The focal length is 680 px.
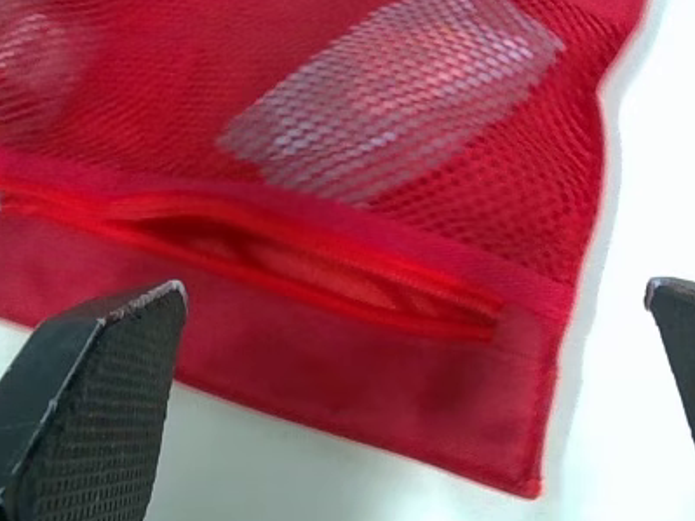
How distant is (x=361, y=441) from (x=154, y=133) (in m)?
0.11

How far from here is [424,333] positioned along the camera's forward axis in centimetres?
17.9

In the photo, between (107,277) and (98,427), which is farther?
(107,277)

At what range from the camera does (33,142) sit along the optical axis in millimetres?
218

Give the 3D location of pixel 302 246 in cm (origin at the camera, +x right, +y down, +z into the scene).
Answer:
(-1.2, -0.4, 18.0)

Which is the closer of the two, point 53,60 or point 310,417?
point 310,417

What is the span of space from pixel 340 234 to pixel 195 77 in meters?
0.08

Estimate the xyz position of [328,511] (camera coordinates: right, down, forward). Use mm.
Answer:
(-5, 62, 168)

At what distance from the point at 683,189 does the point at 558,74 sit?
4.9cm

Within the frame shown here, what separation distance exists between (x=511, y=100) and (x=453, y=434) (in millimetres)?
97

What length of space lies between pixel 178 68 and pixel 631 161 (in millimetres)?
146

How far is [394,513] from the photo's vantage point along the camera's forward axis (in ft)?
0.55

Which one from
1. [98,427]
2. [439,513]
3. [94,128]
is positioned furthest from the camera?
[94,128]

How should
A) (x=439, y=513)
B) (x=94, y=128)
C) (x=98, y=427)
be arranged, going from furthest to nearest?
1. (x=94, y=128)
2. (x=439, y=513)
3. (x=98, y=427)

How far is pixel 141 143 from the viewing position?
20.9cm

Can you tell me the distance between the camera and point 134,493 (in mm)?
80

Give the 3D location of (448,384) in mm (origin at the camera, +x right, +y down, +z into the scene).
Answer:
(26, 31, 173)

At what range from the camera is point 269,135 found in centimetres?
19.8

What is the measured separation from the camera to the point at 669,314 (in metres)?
0.10

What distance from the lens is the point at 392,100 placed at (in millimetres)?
196

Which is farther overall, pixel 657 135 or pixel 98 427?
pixel 657 135

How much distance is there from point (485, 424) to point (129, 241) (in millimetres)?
115

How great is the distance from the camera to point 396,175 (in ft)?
0.61
